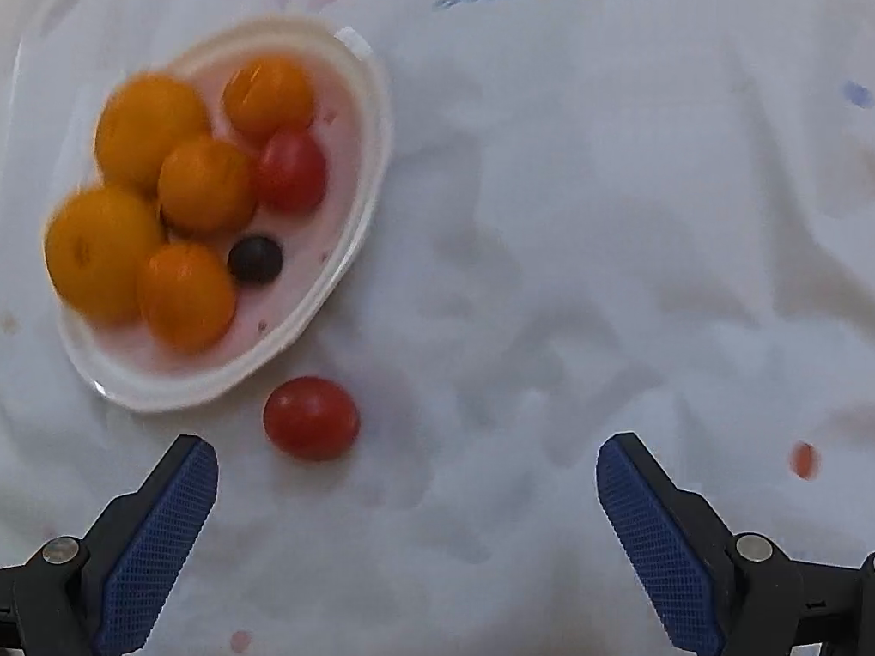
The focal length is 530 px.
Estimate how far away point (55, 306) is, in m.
0.243
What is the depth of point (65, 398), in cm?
22.5
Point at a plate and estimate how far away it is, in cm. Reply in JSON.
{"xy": [129, 367], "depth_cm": 21.0}
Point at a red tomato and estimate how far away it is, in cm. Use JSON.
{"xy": [310, 417], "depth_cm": 16.8}
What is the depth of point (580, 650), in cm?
12.1
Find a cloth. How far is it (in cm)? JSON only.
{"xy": [739, 38], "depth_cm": 15.8}
